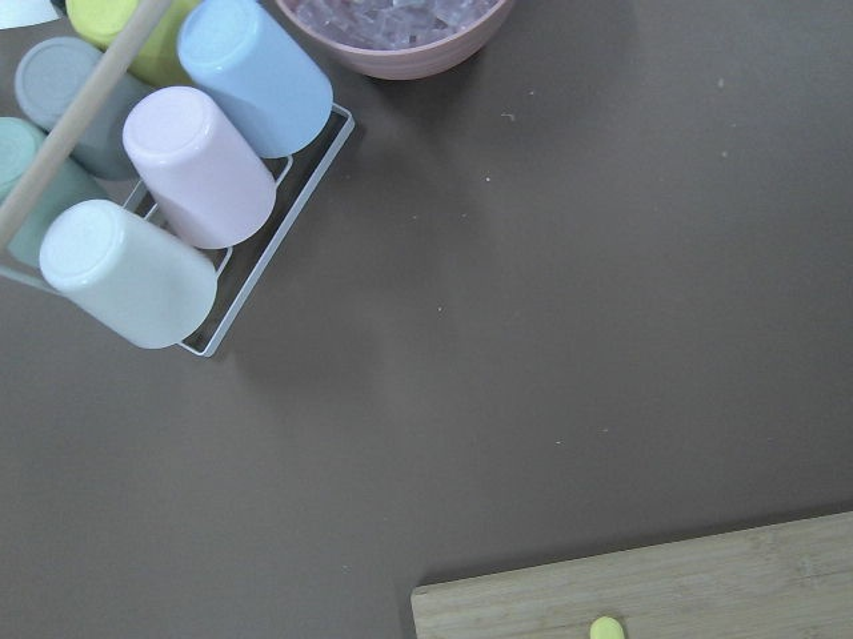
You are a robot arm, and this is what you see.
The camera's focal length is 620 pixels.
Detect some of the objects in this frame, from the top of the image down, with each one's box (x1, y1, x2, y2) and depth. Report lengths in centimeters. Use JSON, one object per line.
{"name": "pink bowl", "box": [276, 0, 514, 80], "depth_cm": 44.0}
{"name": "white wire cup rack", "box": [0, 0, 355, 357], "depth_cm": 50.4}
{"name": "blue plastic cup", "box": [177, 0, 333, 158], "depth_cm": 35.6}
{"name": "white plastic cup", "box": [15, 37, 152, 180], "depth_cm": 36.5}
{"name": "white plastic cup", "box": [123, 87, 276, 249], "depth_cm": 37.5}
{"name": "white plastic cup", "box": [40, 200, 217, 349], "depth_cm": 37.1}
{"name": "wooden cutting board", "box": [412, 513, 853, 639], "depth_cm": 41.4}

